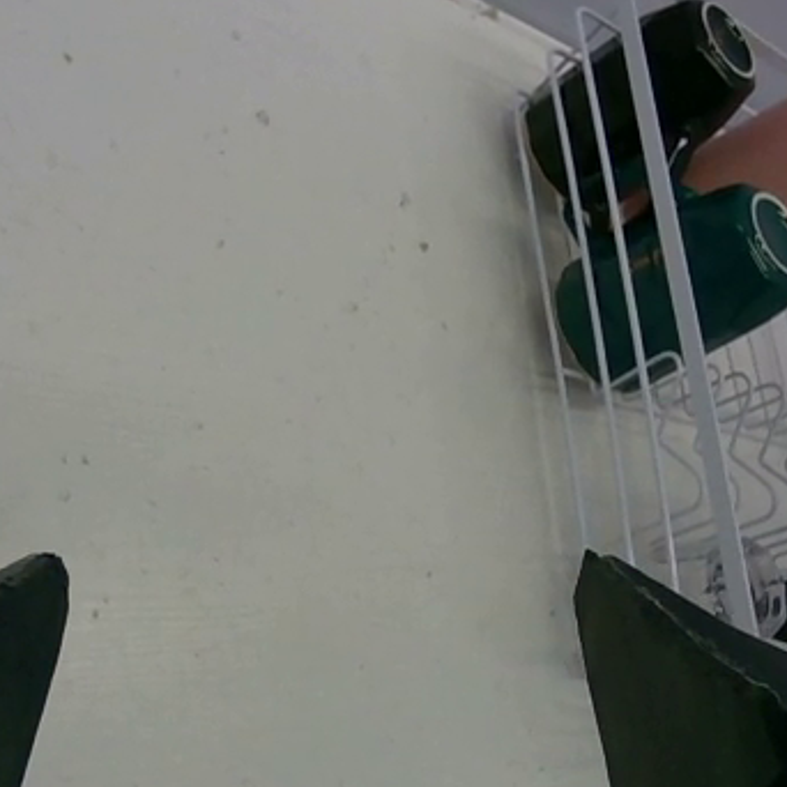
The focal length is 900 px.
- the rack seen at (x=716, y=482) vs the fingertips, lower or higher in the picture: higher
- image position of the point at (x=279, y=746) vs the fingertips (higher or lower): lower
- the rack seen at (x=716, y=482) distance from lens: 15.4 inches
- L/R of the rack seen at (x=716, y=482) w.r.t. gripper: right
